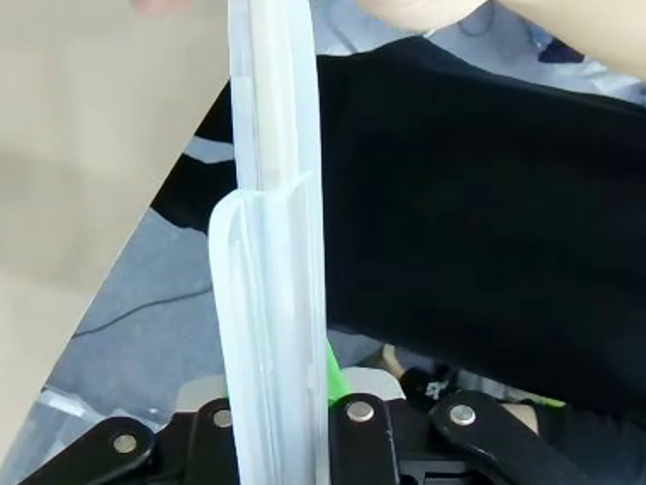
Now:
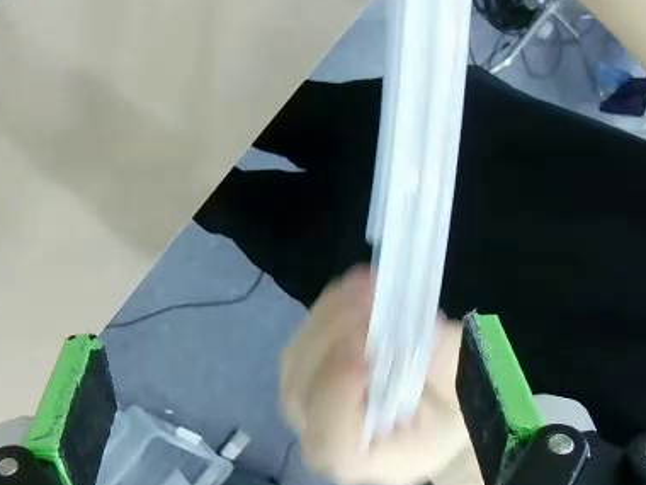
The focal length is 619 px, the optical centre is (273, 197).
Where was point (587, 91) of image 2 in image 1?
[524, 43]
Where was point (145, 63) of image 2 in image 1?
[85, 59]
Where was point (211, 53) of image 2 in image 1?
[148, 42]
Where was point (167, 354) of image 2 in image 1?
[142, 354]
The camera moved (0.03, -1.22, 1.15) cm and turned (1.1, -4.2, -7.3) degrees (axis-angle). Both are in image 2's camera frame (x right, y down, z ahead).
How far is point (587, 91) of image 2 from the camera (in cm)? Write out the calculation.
Same point in image 1: (524, 43)
Lens distortion: too large to triangulate
Depth by eye ≈ 236.3 cm
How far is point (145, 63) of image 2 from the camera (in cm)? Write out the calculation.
Same point in image 1: (85, 59)
Lens distortion: too large to triangulate
Depth by eye ≈ 46.4 cm
